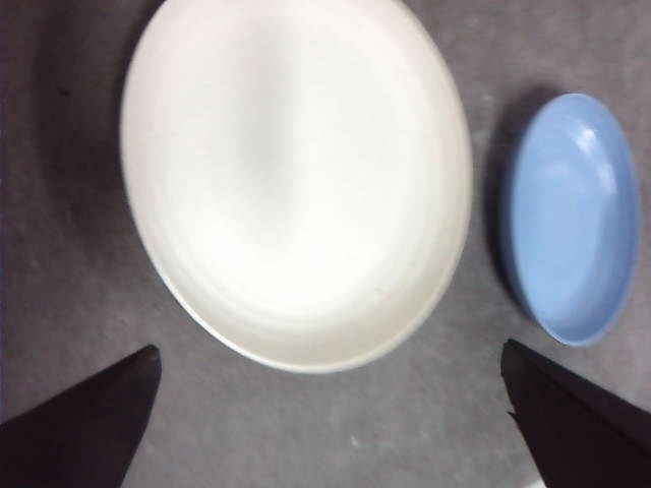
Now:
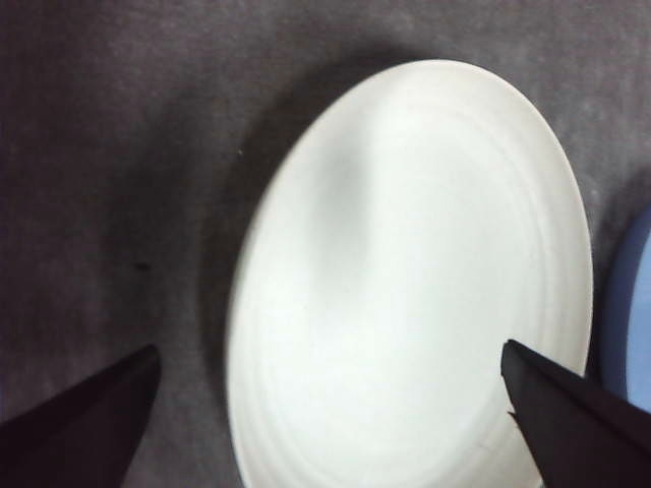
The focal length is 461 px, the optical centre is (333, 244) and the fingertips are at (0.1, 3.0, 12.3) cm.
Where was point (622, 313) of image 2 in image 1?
[509, 194]
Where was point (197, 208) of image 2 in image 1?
[106, 54]
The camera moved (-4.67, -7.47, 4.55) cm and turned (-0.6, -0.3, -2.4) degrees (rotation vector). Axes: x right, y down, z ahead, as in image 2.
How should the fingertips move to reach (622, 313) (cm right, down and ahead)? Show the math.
Match in image 1: (509, 194)
Lens distortion: small
With the camera's turn undone = (509, 194) rotated by (0.6, 0.3, 2.4) degrees = (514, 196)
Parallax in y = 196 - 313 = -117 px
Pixels from centre = 196 - 244 = -48 px
Depth = (focal length × move down - pixels from centre × move ahead) / parallax = (461 × (-7.47) - (-48) × 4.55) / (-117) = (-3443.67 - (-218.4)) / (-117) = -3225.27 / (-117) = 27.6 cm
Right of the camera = (x - centre x) × depth / focal length = (622 - 333) × 27.6 / 461 = 17.3 cm
Down from the camera = (y - centre y) × depth / focal length = (313 - 244) × 27.6 / 461 = 4.1 cm
Offset = (right, down, depth) - fingertips = (17.3, 4.1, 27.6) - (0.1, 3.0, 12.3) = (17.2, 1.1, 15.3) cm
Is that point where the fingertips would close? no
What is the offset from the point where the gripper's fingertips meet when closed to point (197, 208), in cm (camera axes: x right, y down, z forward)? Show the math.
Match in image 1: (106, 54)
Lens distortion: small
With the camera's turn undone = (106, 54) rotated by (0.6, 0.3, 2.4) degrees = (116, 39)
Parallax in y = 39 - 208 = -169 px
Pixels from centre = 39 - 244 = -205 px
Depth = (focal length × move down - pixels from centre × move ahead) / parallax = (461 × (-7.47) - (-205) × 4.55) / (-169) = (-3443.67 - (-932.75)) / (-169) = -2510.92 / (-169) = 14.9 cm
Right of the camera = (x - centre x) × depth / focal length = (197 - 333) × 14.9 / 461 = -4.4 cm
Down from the camera = (y - centre y) × depth / focal length = (208 - 244) × 14.9 / 461 = -1.2 cm
Offset = (right, down, depth) - fingertips = (-4.4, -1.2, 14.9) - (0.1, 3.0, 12.3) = (-4.5, -4.2, 2.6) cm
Is that point where the fingertips would close? no
